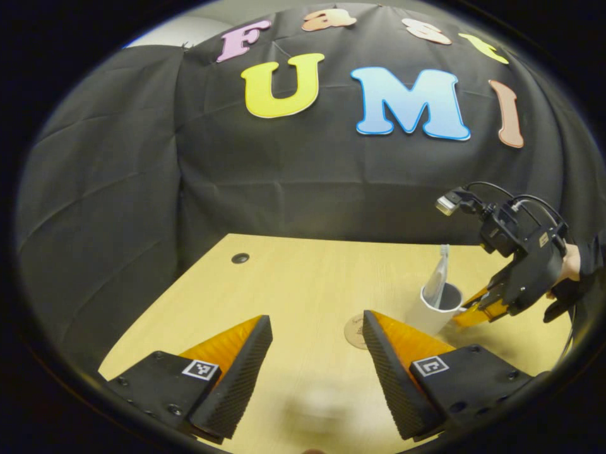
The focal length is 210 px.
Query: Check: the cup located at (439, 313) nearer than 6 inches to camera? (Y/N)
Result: N
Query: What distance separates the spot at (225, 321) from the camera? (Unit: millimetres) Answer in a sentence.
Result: The camera is separated from the spot at (225, 321) by 413 millimetres.
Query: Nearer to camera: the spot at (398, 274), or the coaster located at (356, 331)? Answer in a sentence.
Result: From the camera's viewpoint, the closer of the spot at (398, 274) and the coaster located at (356, 331) is the coaster located at (356, 331).
